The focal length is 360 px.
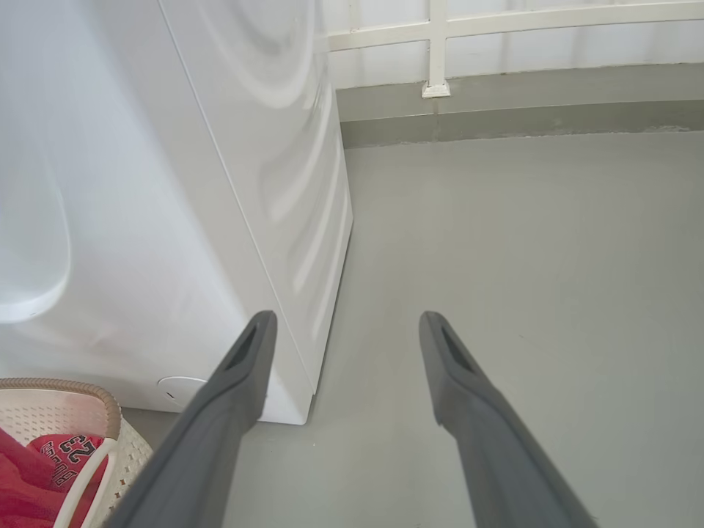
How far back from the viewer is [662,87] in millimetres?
788

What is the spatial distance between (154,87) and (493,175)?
708 millimetres

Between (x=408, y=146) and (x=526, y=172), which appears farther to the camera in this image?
(x=408, y=146)

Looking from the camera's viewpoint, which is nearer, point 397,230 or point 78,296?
point 78,296

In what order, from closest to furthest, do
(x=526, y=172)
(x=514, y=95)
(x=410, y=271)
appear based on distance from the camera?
1. (x=410, y=271)
2. (x=526, y=172)
3. (x=514, y=95)

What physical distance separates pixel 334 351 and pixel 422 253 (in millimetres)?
232

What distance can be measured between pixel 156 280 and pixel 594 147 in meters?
0.877

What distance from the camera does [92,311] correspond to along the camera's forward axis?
0.944 feet

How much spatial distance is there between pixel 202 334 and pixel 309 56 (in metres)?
0.321

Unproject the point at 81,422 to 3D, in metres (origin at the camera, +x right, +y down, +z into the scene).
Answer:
(-0.317, 0.186, 0.400)

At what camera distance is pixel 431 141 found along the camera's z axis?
2.870 feet

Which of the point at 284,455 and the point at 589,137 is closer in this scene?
the point at 284,455

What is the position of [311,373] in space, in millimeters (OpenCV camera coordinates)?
(-49, 131, 429)

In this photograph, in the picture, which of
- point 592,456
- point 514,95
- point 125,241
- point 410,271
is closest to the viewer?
point 125,241

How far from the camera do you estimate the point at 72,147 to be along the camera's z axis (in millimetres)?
176

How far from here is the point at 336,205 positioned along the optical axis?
54.2 centimetres

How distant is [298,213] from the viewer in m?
0.378

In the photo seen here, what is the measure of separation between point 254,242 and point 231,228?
3.5 cm

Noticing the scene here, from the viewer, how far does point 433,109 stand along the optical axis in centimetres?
83.7

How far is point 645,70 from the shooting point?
2.823 ft

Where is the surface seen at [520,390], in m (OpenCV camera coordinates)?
(0.195, 0.147, 0.423)

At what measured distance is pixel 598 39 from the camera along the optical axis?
0.864 meters

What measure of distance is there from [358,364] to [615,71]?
967 mm
